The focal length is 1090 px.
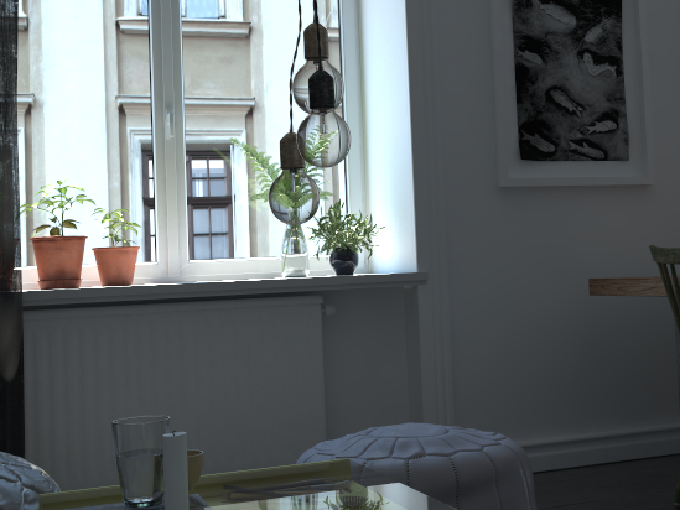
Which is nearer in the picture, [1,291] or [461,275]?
[1,291]

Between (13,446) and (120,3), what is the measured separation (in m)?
1.71

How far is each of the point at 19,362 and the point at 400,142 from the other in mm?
1536

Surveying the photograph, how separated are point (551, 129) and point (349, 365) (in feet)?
3.91

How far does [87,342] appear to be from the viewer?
3638mm

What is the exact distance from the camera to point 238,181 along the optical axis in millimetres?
4278

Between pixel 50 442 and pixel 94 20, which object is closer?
pixel 50 442

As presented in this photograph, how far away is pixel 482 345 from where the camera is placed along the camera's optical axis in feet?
13.3

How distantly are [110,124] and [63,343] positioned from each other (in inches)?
36.5

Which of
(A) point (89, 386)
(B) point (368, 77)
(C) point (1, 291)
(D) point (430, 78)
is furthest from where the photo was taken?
(B) point (368, 77)

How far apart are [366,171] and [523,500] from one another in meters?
2.09

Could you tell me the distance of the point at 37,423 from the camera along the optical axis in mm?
3589

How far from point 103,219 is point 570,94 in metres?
1.81

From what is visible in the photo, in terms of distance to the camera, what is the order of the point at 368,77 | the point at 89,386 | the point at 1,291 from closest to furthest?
1. the point at 1,291
2. the point at 89,386
3. the point at 368,77

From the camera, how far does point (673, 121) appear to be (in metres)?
4.33

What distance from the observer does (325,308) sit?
12.8ft

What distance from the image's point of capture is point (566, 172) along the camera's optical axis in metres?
4.17

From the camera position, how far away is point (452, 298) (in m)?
4.01

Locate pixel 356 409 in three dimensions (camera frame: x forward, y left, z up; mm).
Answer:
(4004, -62, -558)

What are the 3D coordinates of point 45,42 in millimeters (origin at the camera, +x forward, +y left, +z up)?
(4074, 1073, 780)

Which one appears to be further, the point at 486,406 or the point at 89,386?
the point at 486,406

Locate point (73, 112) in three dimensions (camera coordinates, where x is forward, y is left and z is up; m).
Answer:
(4.10, 0.97, 0.53)

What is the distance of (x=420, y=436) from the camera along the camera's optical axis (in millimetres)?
2658
